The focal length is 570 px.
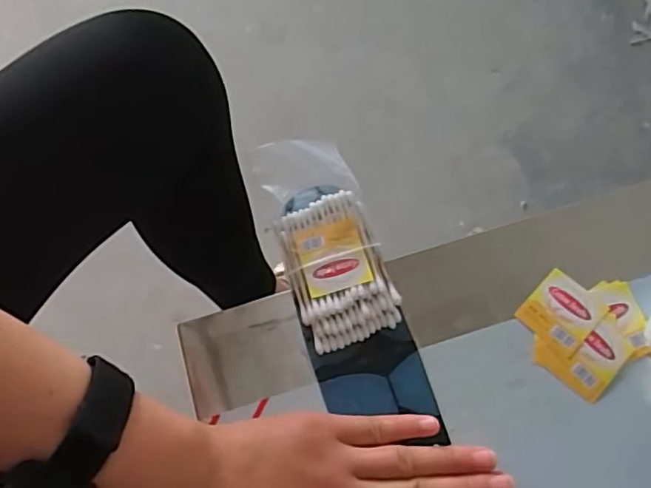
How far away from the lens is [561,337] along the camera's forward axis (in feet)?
1.111

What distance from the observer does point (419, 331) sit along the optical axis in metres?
0.344

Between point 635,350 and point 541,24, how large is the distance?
768 mm

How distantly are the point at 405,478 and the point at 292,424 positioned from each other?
66 mm

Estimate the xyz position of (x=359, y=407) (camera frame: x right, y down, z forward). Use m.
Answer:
(0.020, 0.094, 0.326)

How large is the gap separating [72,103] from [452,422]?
0.991 feet

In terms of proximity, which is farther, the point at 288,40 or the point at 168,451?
the point at 288,40

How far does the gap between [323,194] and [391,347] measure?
0.105 m

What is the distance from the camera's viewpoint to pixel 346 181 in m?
0.369

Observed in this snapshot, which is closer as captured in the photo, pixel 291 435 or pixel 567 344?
pixel 291 435

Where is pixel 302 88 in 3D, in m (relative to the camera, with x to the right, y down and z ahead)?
(-0.037, -0.252, 0.920)

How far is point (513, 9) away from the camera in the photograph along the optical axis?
956mm

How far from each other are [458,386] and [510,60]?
0.759 metres

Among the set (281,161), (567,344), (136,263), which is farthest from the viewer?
(136,263)

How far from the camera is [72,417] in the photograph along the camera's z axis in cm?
23.2

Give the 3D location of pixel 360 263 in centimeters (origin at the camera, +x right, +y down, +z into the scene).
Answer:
(2.1, 1.2, 34.4)

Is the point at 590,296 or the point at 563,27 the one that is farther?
the point at 563,27

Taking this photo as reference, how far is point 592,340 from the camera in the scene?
0.336 meters

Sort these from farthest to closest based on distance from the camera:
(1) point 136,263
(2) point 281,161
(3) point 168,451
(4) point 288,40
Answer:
(4) point 288,40 → (1) point 136,263 → (2) point 281,161 → (3) point 168,451

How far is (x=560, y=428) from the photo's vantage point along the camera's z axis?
12.61 inches

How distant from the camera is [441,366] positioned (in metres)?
0.336

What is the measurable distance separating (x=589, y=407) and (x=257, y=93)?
0.740 meters

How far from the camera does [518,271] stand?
0.355 meters
